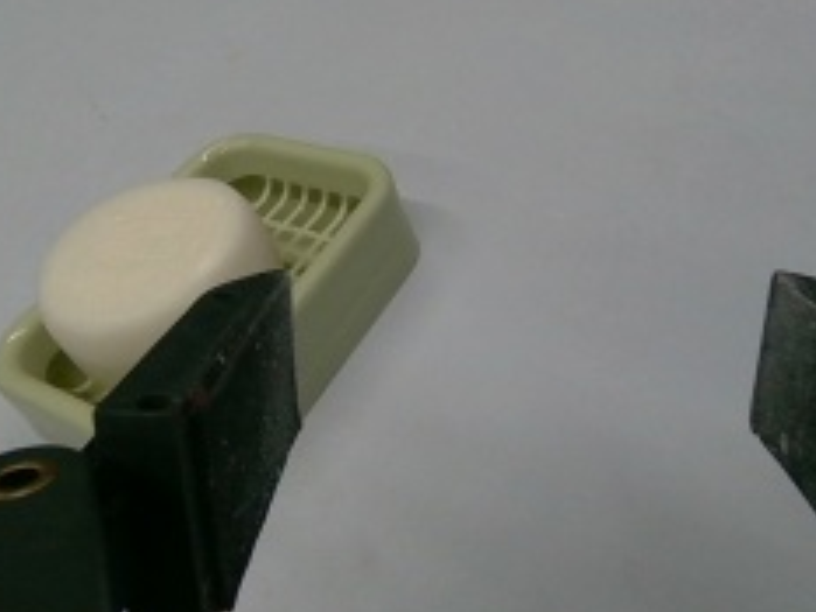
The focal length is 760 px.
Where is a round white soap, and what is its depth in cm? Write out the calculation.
Position in the image: (173, 236)
Endpoints: (51, 334), (240, 196)
Apparent size = sqrt((240 - 51)^2 + (334 - 196)^2) = 234 px
Real size: about 6.2 cm
Depth = focal length * real size / apparent size = 760 * 6.2 / 234 = 20.1 cm
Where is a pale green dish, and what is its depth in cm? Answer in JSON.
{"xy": [320, 190], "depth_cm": 26.6}
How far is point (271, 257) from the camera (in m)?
0.22
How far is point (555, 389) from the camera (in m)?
0.22
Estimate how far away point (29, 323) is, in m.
0.23
